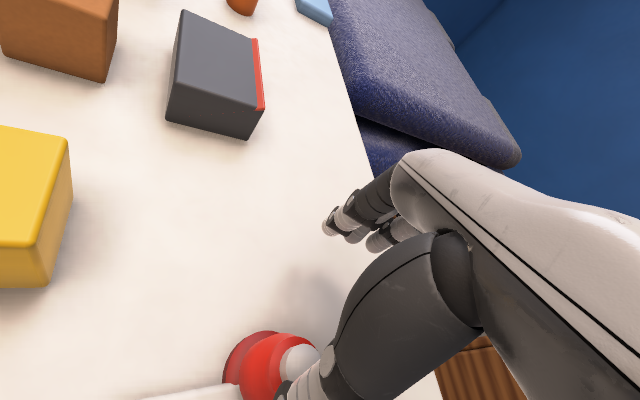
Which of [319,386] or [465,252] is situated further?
[319,386]

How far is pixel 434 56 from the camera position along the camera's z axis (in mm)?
1290

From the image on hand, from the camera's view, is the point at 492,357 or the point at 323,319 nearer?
the point at 323,319

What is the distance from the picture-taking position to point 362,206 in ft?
0.684

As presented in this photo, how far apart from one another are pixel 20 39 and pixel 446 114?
1.028 metres

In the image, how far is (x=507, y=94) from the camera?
210.2 centimetres

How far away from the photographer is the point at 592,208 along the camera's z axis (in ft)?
0.247

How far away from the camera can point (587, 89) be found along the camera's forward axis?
5.652 feet

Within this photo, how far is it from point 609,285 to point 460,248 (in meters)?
0.036

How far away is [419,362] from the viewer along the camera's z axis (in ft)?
0.330

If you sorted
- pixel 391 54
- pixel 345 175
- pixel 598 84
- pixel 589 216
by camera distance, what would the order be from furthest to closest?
pixel 598 84, pixel 391 54, pixel 345 175, pixel 589 216

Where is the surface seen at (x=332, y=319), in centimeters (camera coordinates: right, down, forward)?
(1.4, 13.2, 32.9)

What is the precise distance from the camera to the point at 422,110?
942 mm

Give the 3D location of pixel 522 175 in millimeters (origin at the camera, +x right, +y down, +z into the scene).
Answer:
(1324, -160, 1948)

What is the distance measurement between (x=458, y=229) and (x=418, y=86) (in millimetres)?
1006

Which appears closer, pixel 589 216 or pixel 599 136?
pixel 589 216

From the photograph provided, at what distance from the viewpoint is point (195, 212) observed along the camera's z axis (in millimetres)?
307

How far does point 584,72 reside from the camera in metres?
1.746

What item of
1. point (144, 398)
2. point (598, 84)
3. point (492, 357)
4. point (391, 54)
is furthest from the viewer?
point (598, 84)

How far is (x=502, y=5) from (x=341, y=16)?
6.524 feet

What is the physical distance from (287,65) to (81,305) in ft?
1.548

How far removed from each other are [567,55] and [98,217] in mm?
2494

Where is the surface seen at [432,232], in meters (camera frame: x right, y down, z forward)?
(0.041, 0.012, 0.109)
